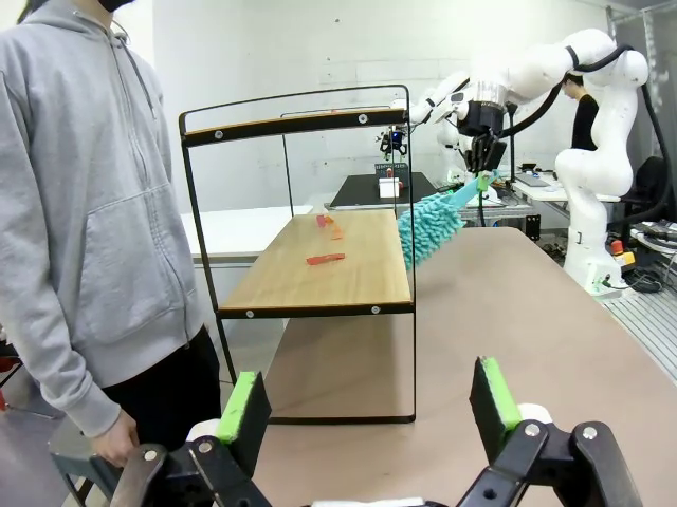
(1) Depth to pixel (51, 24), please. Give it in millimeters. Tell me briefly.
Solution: Pixel (51, 24) has a depth from the camera of 293 mm.
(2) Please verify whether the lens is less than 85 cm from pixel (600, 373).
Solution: yes
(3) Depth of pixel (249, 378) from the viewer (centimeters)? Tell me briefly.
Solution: From the viewpoint of this photo, pixel (249, 378) is 13.2 cm away.
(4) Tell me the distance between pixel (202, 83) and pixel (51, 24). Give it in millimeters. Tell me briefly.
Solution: Measured in 3D, the distance from pixel (202, 83) to pixel (51, 24) is 2373 mm.
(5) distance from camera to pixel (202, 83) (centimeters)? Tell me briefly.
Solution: Looking through the camera, pixel (202, 83) is about 237.8 cm away.
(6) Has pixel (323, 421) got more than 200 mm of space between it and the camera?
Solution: yes
